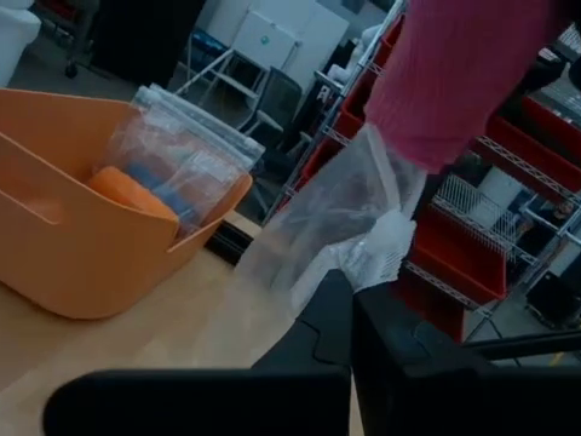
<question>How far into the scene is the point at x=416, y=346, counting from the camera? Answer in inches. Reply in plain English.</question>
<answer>Roughly 2.5 inches.</answer>
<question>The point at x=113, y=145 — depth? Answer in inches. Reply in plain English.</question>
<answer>19.2 inches or so.</answer>
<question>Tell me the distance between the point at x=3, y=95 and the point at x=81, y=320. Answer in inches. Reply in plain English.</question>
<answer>It's about 7.5 inches.</answer>
